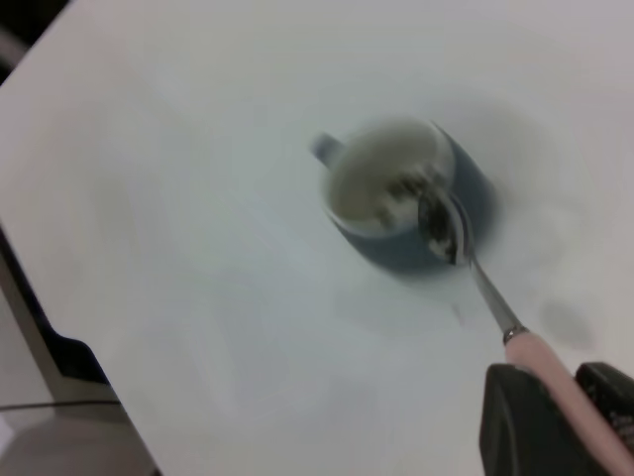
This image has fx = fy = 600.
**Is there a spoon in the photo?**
Yes, there is a spoon.

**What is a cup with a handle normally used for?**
It is normally used for holding and drinking beverages.

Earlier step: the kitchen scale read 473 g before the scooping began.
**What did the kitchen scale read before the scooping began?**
473 g

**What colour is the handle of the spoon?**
Pink

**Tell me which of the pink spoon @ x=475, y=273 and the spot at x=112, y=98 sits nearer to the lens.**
pink spoon @ x=475, y=273

